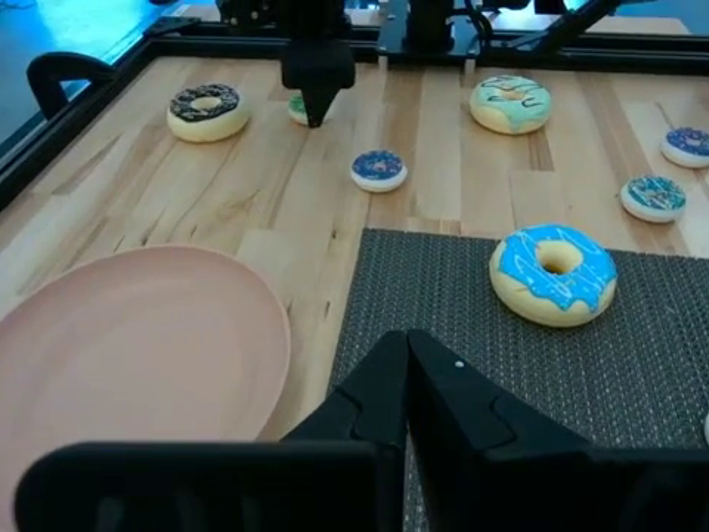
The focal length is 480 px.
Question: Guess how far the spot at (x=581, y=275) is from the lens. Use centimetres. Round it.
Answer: Somewhere near 31 centimetres.

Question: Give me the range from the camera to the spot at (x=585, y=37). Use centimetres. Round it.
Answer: It's roughly 60 centimetres from the lens.

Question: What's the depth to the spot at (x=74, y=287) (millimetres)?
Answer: The camera is 334 millimetres from the spot at (x=74, y=287).

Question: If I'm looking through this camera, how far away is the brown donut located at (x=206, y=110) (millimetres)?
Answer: Roughly 486 millimetres.

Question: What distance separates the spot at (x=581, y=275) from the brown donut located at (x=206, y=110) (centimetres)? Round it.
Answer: They're about 38 centimetres apart.

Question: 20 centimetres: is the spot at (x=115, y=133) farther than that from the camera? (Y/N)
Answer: Y.

